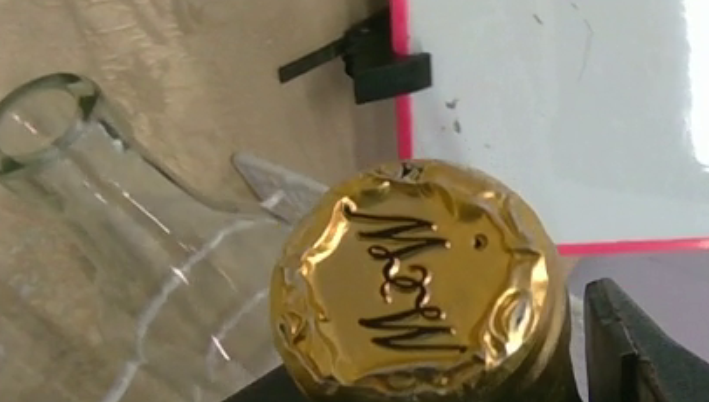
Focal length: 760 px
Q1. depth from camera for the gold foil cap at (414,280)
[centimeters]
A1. The camera is 8.6 cm from the gold foil cap at (414,280).

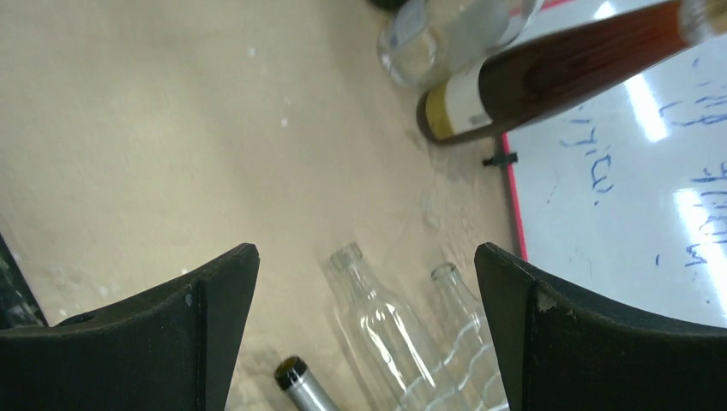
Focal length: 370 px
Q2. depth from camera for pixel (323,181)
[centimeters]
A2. The camera is 38.2 cm from pixel (323,181).

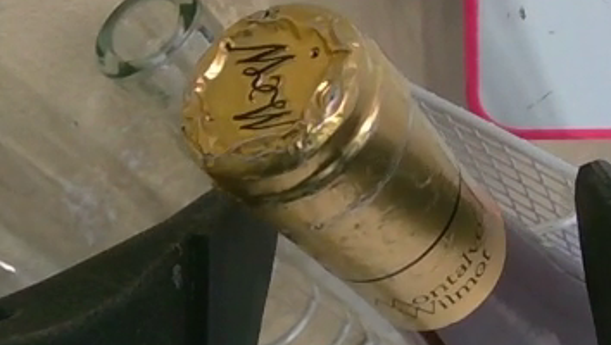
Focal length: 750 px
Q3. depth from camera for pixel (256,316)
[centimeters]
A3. The camera is 13.4 cm from pixel (256,316).

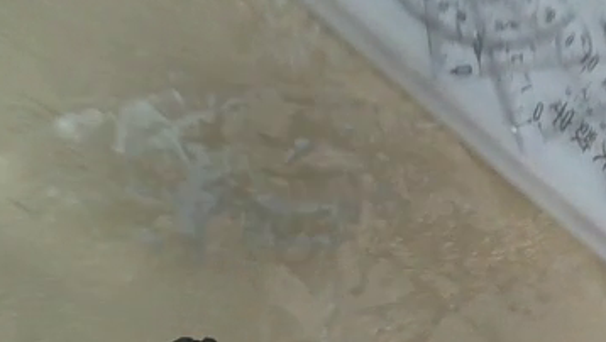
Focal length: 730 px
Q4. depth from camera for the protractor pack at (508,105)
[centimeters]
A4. The camera is 22.6 cm from the protractor pack at (508,105).

